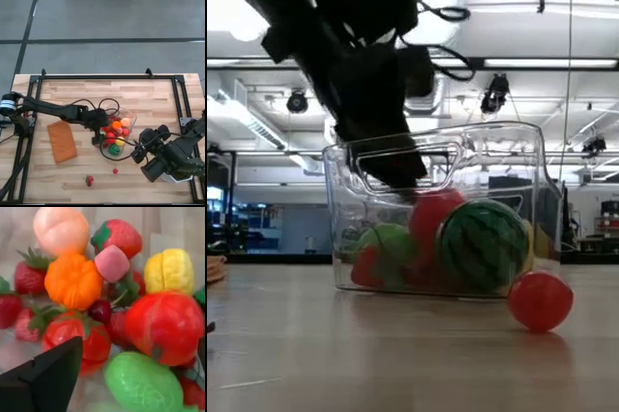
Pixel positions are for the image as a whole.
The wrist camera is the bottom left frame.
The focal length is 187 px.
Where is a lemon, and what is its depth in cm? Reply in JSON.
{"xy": [169, 272], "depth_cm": 16.4}
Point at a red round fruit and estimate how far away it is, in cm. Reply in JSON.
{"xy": [165, 327], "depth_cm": 12.5}
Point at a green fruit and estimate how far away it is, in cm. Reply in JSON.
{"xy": [139, 383], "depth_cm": 13.3}
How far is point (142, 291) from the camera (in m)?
0.177
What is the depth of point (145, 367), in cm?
13.8
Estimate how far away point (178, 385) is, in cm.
14.1
